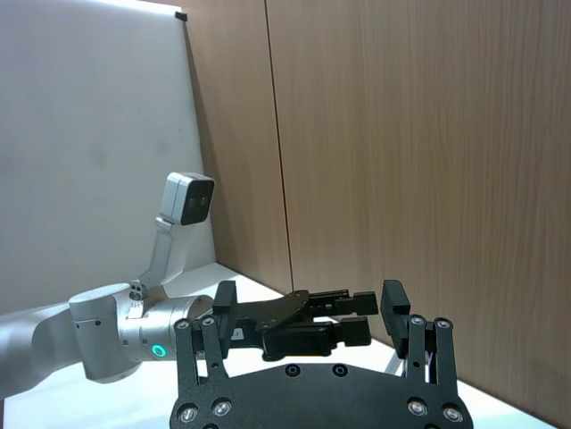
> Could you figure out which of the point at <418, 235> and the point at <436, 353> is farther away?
The point at <418, 235>
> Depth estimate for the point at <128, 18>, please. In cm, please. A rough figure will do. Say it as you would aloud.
Eighty-one centimetres
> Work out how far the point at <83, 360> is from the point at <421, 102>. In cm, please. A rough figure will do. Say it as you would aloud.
Forty-seven centimetres
